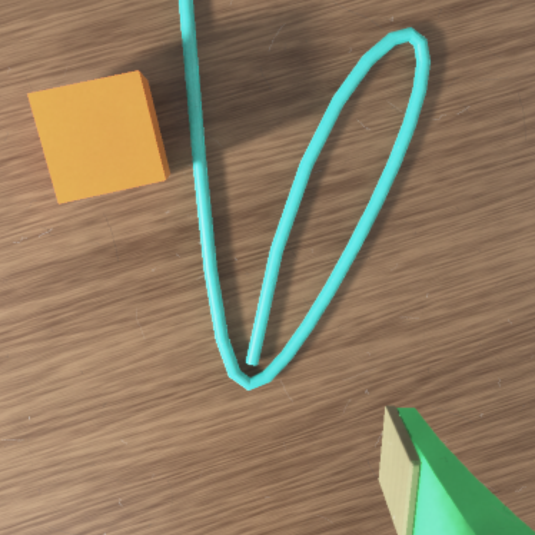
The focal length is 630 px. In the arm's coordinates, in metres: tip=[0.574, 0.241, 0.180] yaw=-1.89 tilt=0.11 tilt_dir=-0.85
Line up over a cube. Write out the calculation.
Cube: at (100, 136)
Where the gripper would land: (189, 249)
Gap right in the image ≈ -0.035 m
Gap up in the image ≈ 0.056 m
Image right, in the arm's axes = (cos(yaw), sin(yaw)) = (cos(-1.89), sin(-1.89)) = (-0.314, -0.949)
Image up, in the arm's axes = (-sin(yaw), cos(yaw)) = (0.949, -0.314)
Move = gap right · image right + gap up · image up = -0.035 · (-0.314, -0.949) + 0.056 · (0.949, -0.314) = (0.064, 0.016) m
New position = tip + move = (0.574, 0.241) + (0.064, 0.016) = (0.638, 0.257) m
Length of the move = √(0.064² + 0.016²) = 0.066 m
Lined up already (within 0.02 m)? 0.066 ≥ 0.02, so no
